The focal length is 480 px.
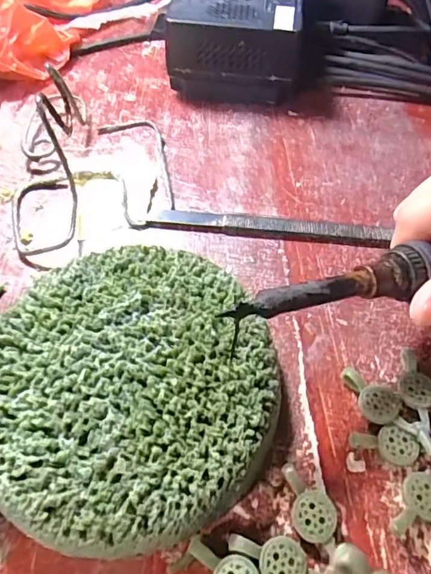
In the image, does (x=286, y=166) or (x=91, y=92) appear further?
(x=91, y=92)

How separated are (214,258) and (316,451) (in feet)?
0.302

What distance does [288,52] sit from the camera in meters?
0.253

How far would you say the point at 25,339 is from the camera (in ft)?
0.569

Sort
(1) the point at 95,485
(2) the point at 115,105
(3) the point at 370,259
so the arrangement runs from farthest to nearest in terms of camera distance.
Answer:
(2) the point at 115,105
(3) the point at 370,259
(1) the point at 95,485

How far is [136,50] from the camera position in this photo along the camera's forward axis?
314 mm

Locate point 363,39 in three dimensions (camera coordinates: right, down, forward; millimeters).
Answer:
(98, -165, 295)

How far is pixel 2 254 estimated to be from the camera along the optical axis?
8.71 inches

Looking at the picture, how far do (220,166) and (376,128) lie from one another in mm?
100

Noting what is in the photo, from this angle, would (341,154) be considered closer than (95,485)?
No

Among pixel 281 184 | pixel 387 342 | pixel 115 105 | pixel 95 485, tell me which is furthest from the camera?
pixel 115 105

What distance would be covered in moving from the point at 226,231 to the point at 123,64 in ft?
0.523

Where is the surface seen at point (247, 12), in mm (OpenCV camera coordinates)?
(18, -156, 252)

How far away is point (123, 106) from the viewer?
0.921 feet

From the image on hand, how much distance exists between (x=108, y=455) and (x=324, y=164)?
0.182m

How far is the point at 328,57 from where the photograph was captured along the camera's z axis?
29.4 centimetres

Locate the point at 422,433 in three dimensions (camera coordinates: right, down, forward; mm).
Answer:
(73, 49, 172)

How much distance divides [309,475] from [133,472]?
6.1cm

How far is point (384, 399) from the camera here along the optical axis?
18.0 cm

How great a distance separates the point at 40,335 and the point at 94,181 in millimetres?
98

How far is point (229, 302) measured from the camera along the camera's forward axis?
7.21 inches

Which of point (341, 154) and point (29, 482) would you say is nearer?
point (29, 482)

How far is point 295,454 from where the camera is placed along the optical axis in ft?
0.579
